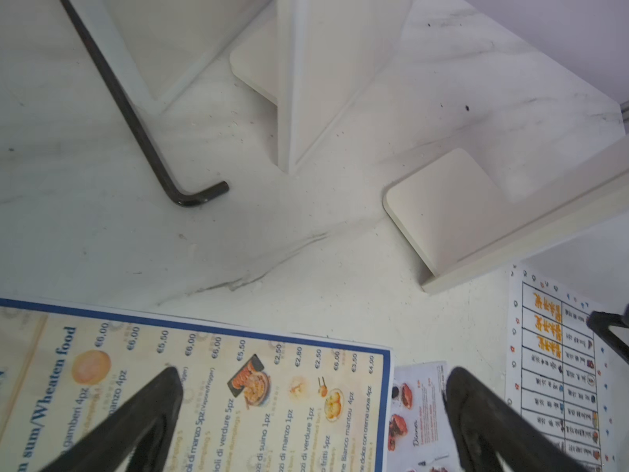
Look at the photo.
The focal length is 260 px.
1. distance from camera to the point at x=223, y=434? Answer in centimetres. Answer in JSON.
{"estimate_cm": 18.8}
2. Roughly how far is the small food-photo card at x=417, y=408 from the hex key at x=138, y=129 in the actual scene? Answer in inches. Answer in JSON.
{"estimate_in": 12.8}
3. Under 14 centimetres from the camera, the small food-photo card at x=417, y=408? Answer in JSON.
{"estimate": false}
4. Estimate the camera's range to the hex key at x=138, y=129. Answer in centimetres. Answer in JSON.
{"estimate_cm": 19.9}
